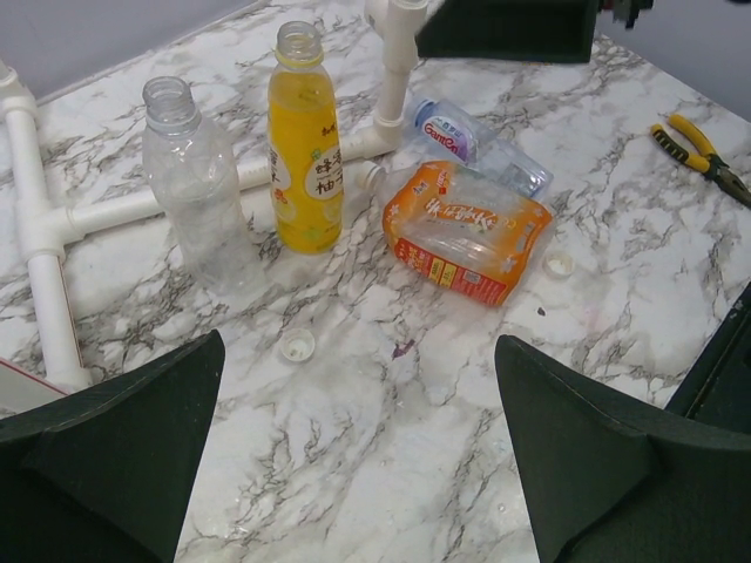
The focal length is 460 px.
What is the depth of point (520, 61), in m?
0.205
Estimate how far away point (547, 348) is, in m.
0.441
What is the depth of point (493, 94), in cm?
60.3
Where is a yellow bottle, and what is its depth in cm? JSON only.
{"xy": [303, 131], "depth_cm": 33.3}
